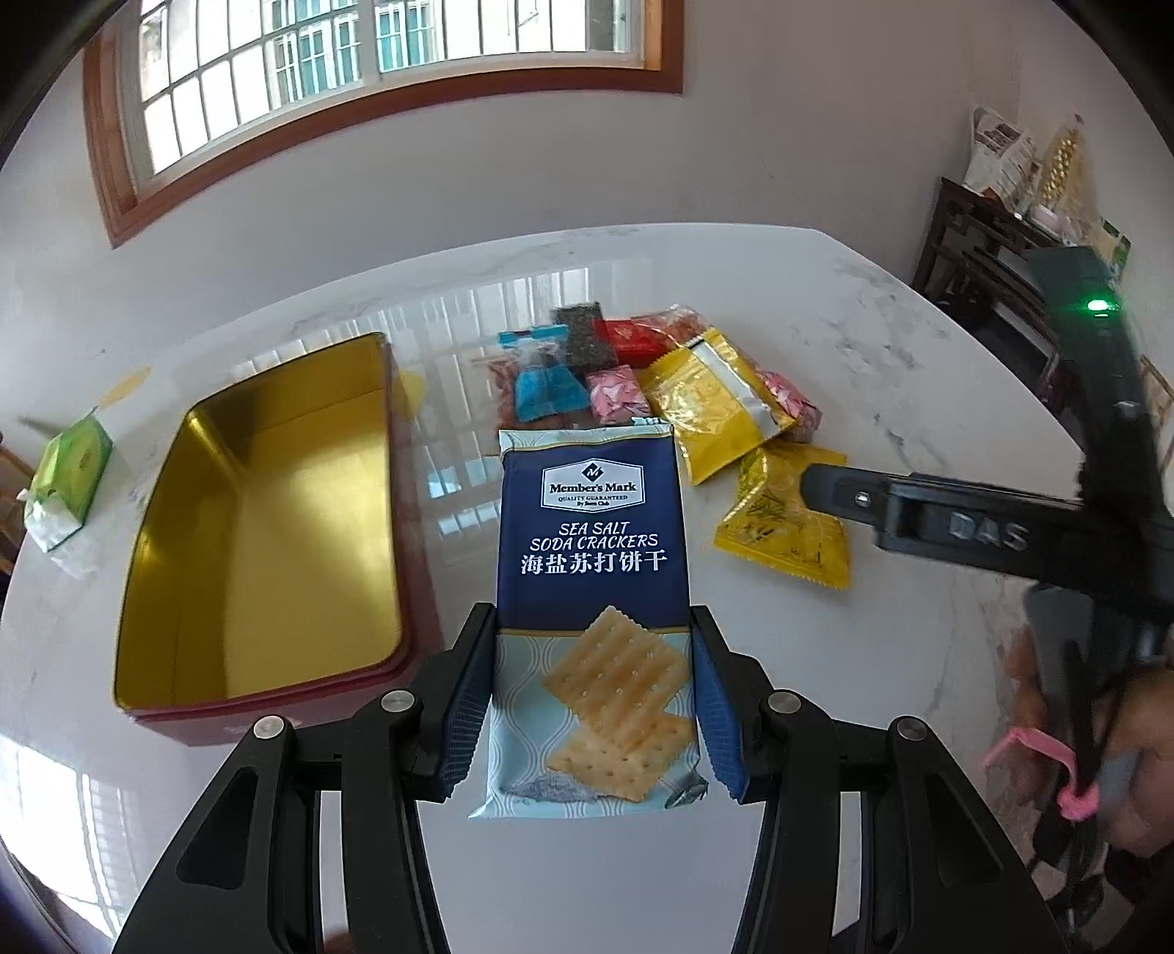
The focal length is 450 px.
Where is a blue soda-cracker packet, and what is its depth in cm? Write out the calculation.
Pixel: (593, 525)
Endpoints: (500, 627), (688, 612)
Size in the image = sqrt((688 - 500)**2 + (627 - 612)**2) = 189 px
Real size ~ 4.8 cm
Distance = focal length * real size / size in the image = 450 * 4.8 / 189 = 11.4 cm
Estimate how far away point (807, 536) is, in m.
0.205
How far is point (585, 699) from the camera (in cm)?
10.1
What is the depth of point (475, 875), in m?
0.125
